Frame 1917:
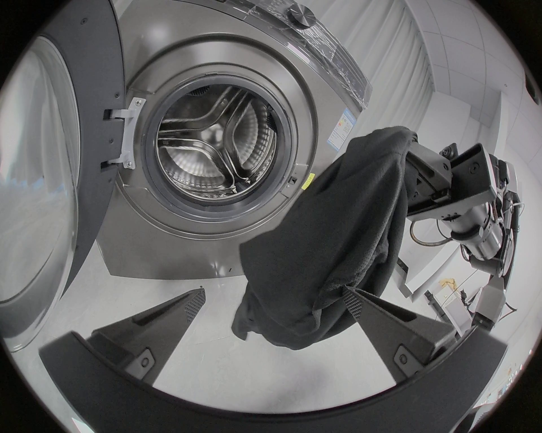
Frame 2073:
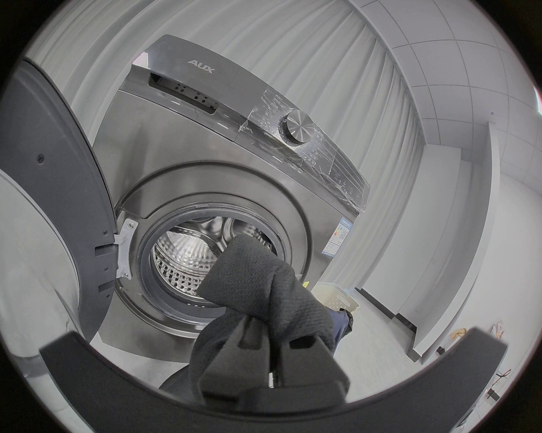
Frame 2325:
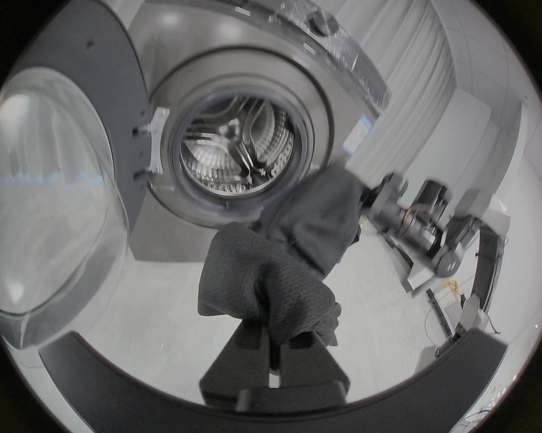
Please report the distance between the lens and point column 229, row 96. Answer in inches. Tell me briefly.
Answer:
Roughly 8.2 in.
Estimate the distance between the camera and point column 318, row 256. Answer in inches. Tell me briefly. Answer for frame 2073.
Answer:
About 14.8 in from the camera.
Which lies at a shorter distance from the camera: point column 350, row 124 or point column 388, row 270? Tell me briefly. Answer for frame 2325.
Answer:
Point column 350, row 124.
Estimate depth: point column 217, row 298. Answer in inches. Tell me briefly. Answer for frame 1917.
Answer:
About 19.2 in from the camera.
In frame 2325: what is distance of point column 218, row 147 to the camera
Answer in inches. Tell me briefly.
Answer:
Close to 21.3 in.
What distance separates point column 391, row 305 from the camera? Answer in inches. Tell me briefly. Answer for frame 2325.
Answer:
Depth: 35.1 in.
